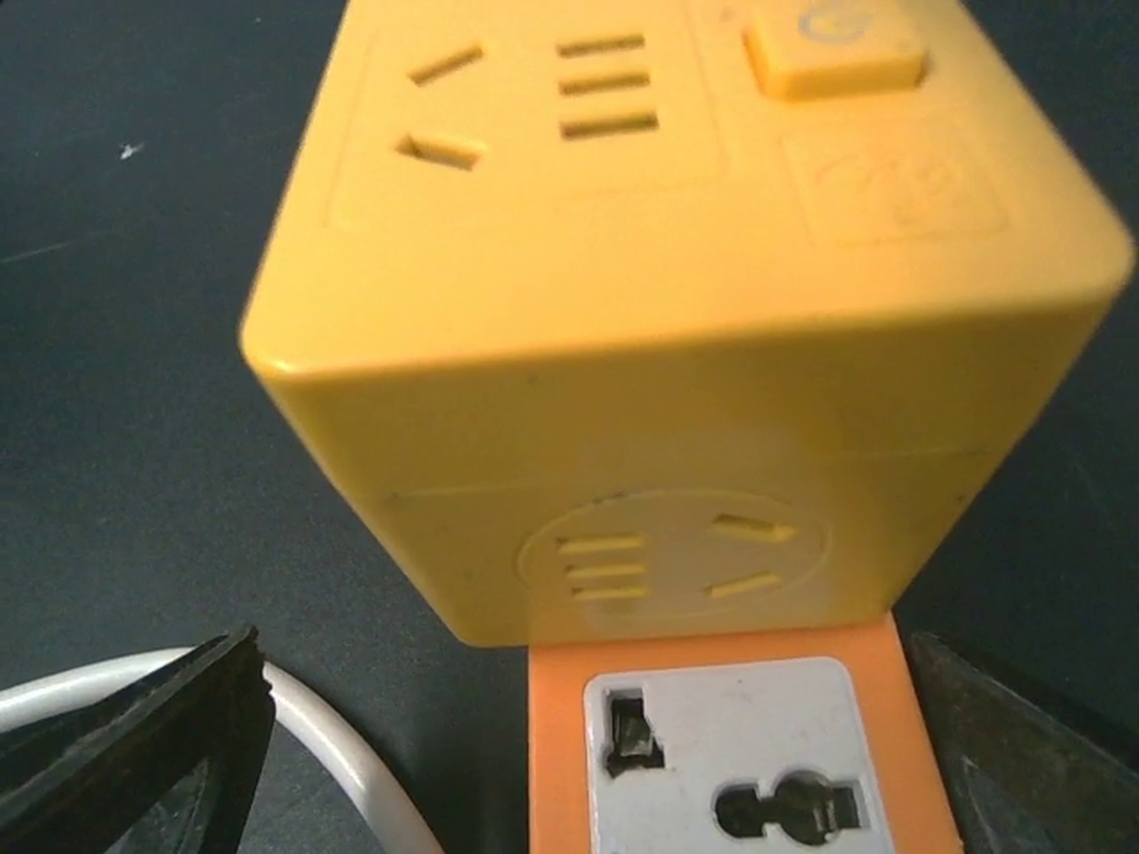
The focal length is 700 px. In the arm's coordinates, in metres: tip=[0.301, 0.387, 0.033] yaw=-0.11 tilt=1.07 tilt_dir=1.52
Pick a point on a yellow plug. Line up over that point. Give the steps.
Yellow plug: at (662, 310)
Going straight down, the gripper lands at: (582, 671)
Error right in the picture: about 0.011 m
Error up in the picture: about 0.005 m
Picture right, in the arm's axes = (cos(yaw), sin(yaw)) = (cos(-0.11), sin(-0.11)) = (0.994, -0.110)
Picture up, in the arm's axes = (-sin(yaw), cos(yaw)) = (0.110, 0.994)
Move = error right * picture right + error up * picture up = 0.011 * (0.994, -0.110) + 0.005 * (0.110, 0.994) = (0.011, 0.004) m
New position = tip + move = (0.301, 0.387) + (0.011, 0.004) = (0.312, 0.391) m
Length of the move = sqrt(0.011^2 + 0.004^2) = 0.012 m
Lined up before moving (within 0.02 m)? 0.012 < 0.02, so yes
